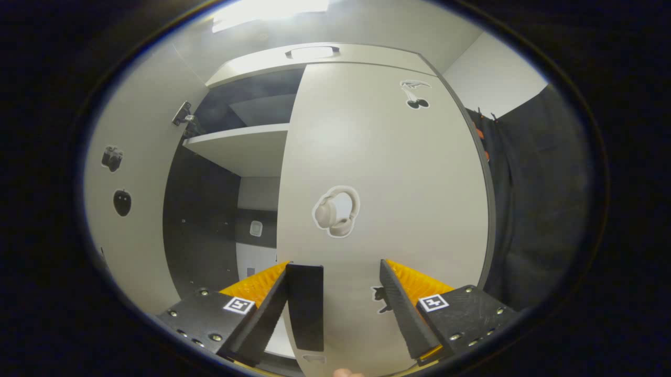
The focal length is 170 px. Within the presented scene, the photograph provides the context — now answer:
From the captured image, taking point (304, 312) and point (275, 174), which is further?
point (275, 174)

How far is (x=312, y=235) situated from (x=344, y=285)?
0.210 feet

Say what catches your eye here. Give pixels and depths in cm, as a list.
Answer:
- black door handle (305, 306): 11.8 cm
- shelf (247, 149): 26.3 cm

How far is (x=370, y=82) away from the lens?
19.6 centimetres

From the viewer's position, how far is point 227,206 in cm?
38.5

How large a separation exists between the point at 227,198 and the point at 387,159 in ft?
1.359

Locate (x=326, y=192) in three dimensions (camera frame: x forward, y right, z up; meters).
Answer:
(0.155, -0.009, -0.001)

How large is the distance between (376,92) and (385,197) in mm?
166

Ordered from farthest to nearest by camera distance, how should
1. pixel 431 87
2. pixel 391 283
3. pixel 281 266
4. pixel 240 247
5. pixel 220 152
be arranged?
pixel 240 247
pixel 220 152
pixel 431 87
pixel 281 266
pixel 391 283

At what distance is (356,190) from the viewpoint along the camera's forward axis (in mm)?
157

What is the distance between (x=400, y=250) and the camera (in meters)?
0.145

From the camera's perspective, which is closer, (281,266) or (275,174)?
(281,266)

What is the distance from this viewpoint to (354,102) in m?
0.183

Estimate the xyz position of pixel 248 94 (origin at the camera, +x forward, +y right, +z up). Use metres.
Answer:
(0.284, -0.201, 0.253)

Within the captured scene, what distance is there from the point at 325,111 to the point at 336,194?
11.4 centimetres

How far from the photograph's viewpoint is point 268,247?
1.397 ft

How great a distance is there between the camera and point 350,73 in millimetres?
202

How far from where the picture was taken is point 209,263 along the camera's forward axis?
10.87 inches
